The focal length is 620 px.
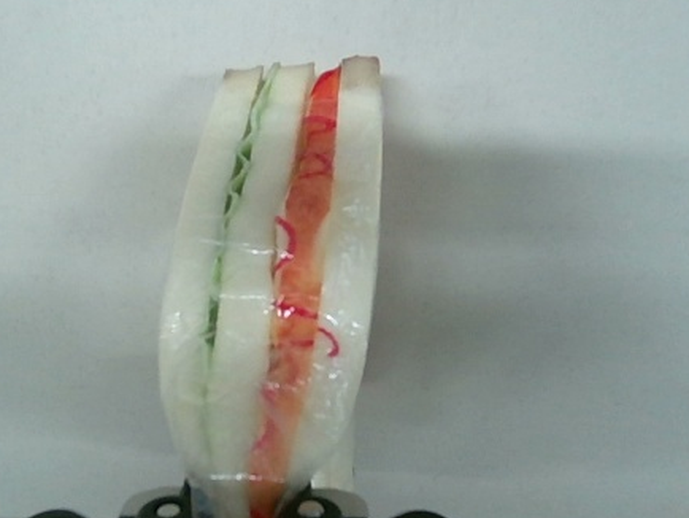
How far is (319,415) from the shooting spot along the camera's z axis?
0.12 meters

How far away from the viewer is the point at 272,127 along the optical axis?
16.3 centimetres

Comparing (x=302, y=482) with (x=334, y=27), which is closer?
(x=302, y=482)

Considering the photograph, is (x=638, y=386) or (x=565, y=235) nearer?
(x=565, y=235)

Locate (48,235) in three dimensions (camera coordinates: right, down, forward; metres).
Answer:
(-0.107, -0.008, 0.216)

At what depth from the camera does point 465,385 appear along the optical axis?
243mm

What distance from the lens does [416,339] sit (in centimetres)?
23.5

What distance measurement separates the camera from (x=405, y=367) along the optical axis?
0.784ft

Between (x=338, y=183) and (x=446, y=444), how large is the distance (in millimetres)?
145

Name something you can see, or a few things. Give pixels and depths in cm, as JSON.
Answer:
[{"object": "sandwich", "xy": [277, 321], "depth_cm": 12.6}, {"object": "tray", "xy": [585, 193], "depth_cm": 22.0}]

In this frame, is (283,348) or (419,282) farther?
(419,282)

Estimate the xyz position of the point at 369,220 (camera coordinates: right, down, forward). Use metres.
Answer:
(0.005, -0.009, 0.140)

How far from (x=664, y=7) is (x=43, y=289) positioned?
0.23 metres

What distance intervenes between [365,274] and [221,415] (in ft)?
0.14

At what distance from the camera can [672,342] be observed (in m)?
0.24

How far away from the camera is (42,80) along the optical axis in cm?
19.9

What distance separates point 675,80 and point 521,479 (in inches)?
6.37

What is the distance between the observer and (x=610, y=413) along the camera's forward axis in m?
0.25
